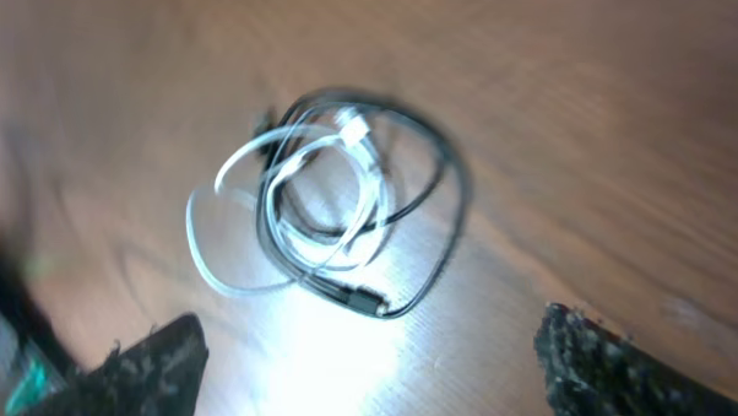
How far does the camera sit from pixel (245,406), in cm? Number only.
35.2

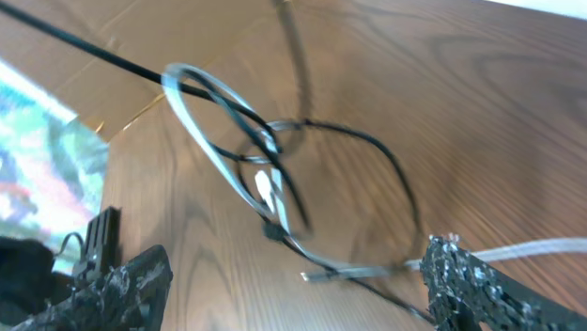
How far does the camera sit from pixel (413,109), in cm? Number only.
40.3

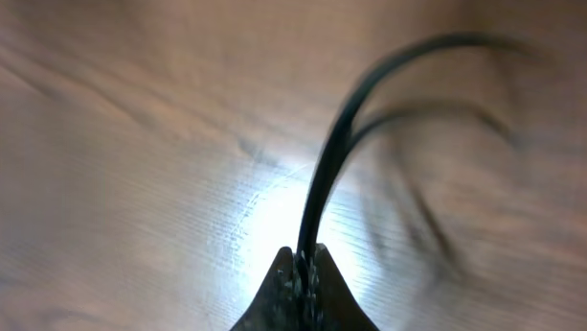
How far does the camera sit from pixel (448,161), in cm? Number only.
18.0

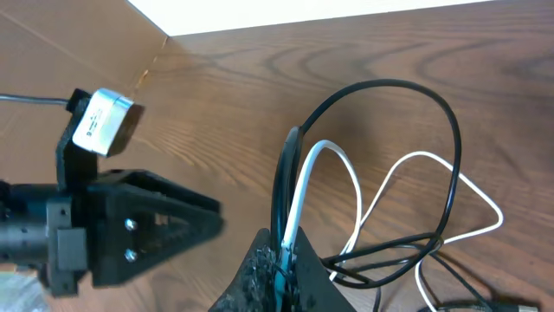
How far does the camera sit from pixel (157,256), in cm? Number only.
19.2

